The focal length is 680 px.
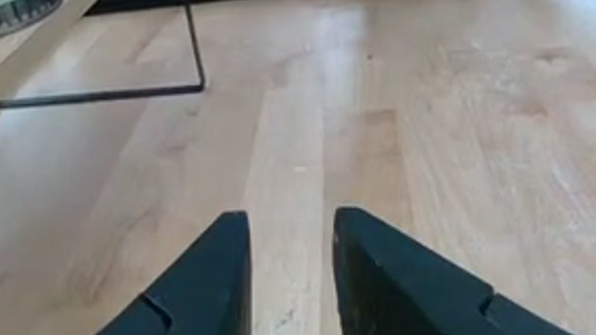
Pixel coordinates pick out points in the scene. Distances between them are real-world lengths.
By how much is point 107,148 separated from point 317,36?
0.754 ft

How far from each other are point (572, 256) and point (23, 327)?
0.874 feet

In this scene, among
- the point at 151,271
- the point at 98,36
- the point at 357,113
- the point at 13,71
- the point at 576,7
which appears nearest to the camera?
the point at 13,71

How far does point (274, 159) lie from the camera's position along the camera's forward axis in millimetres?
436

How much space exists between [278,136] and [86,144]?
0.465ft

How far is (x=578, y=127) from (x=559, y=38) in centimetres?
14.0

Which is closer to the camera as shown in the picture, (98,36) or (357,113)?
(357,113)

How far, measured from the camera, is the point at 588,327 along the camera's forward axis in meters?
0.299

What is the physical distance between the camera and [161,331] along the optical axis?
0.066 metres

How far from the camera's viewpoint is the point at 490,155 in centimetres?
41.5

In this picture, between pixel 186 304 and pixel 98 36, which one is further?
pixel 98 36

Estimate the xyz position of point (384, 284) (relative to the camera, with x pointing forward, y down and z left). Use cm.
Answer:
(8.3, 1.4, -1.0)

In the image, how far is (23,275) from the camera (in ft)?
1.187

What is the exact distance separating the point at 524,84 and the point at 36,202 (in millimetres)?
340

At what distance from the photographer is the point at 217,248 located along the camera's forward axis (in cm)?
8.9

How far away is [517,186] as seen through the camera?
15.22 inches

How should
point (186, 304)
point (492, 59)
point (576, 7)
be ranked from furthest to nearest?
point (576, 7), point (492, 59), point (186, 304)

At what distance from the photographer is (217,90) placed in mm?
536

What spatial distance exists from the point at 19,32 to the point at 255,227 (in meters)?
0.171

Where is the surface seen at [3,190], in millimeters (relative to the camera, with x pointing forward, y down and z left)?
(438, 16, 199)

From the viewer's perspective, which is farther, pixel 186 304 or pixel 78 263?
pixel 78 263

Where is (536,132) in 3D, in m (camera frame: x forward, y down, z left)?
(0.433, -0.023, -0.145)

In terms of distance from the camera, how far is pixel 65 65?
24.45 inches
